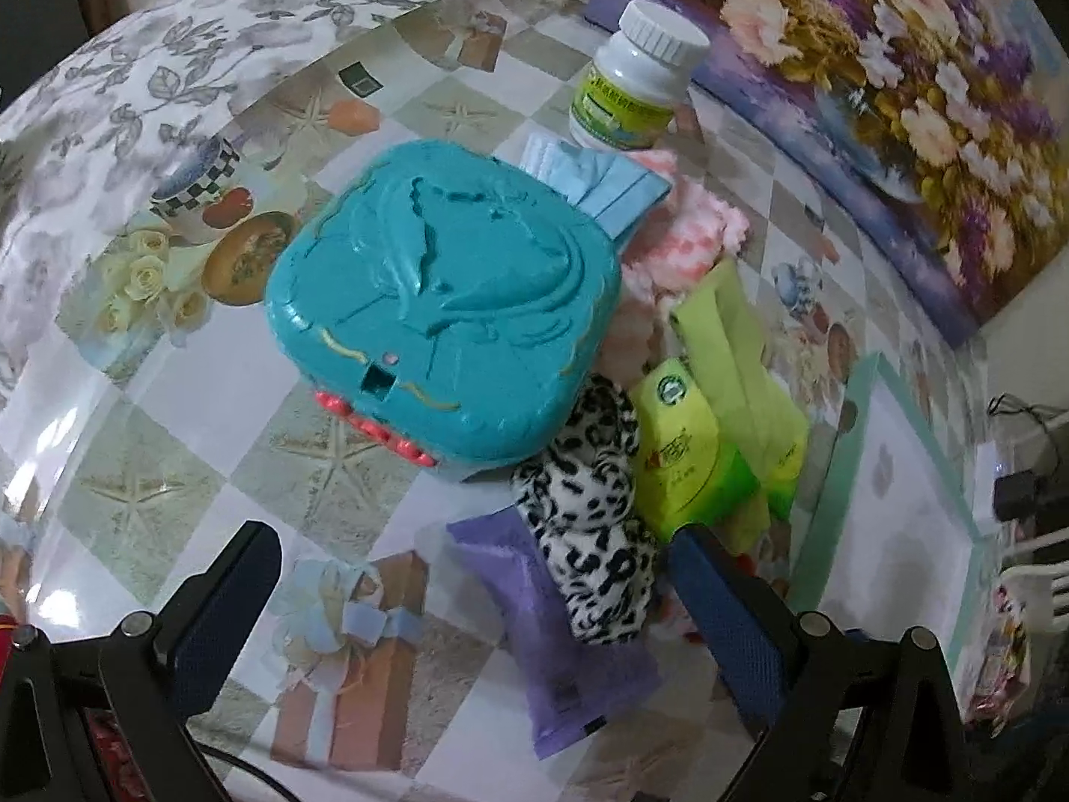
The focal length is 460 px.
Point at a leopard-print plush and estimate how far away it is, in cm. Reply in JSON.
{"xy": [576, 493], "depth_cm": 11.7}
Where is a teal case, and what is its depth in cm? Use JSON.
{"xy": [446, 297], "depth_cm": 10.3}
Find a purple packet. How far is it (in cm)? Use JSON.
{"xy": [579, 686], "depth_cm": 14.0}
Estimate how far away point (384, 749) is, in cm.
13.7
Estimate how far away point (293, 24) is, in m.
0.257
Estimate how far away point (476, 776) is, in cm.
13.8
